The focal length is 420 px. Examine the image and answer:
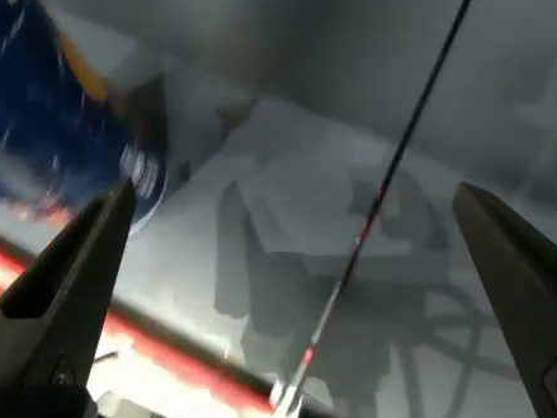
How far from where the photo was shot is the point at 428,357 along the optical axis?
7.61 inches

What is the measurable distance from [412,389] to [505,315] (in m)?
0.107

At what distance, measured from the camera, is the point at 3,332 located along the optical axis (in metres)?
0.072

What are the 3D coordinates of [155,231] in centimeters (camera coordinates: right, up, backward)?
(-6.2, -1.1, -21.2)

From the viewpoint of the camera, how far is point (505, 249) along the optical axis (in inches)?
3.79

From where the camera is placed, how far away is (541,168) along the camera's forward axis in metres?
0.215

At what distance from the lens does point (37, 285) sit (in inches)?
3.30

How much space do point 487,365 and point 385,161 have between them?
0.346ft

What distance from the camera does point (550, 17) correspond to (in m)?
0.236

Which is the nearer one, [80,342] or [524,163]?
[80,342]

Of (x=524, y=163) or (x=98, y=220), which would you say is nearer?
(x=98, y=220)

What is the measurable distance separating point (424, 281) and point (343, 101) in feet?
0.334

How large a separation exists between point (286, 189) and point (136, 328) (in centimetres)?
9.9

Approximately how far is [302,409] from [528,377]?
0.393ft

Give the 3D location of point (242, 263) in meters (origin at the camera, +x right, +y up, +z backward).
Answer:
(-0.018, -0.026, -0.206)

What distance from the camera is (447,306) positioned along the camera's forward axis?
7.83 inches

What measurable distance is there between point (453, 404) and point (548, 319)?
126 millimetres

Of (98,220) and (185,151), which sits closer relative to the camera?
(98,220)

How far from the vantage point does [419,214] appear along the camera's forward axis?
0.210 metres

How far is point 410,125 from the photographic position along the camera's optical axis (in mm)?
223

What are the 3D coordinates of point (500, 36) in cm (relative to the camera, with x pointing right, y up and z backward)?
(12.3, 9.6, -23.4)
